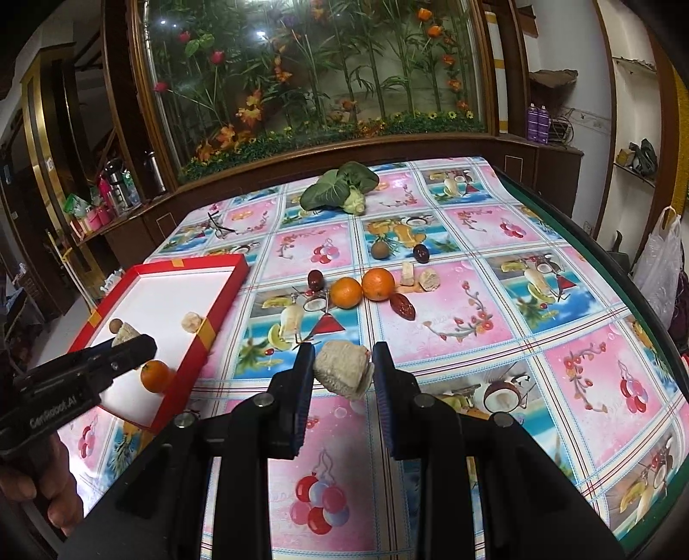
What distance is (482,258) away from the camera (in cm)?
28.4

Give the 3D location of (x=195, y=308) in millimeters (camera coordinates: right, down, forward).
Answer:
(-181, 30, 293)

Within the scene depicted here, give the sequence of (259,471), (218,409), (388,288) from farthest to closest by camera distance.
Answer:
(388,288), (218,409), (259,471)

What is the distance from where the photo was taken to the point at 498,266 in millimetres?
268

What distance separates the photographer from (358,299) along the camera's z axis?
249mm

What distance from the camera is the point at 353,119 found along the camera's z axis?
1073mm

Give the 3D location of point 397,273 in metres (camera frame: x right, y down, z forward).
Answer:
(0.061, -0.011, 0.289)

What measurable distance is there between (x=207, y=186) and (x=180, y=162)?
0.846 ft

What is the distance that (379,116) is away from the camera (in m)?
1.067

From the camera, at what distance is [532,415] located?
5.42 inches

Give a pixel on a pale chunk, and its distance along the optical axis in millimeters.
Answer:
(344, 370), 96 millimeters

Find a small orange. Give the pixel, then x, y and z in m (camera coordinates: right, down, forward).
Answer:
(155, 376), at (-0.171, 0.085, 0.189)

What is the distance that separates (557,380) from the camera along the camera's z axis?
0.151 m

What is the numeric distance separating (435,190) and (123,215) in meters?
1.624

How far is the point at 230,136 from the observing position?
1.056m

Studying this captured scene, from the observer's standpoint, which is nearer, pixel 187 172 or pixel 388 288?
pixel 388 288

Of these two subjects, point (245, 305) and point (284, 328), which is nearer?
point (284, 328)

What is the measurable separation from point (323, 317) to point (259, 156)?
115.8 centimetres

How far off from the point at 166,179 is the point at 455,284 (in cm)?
146.9
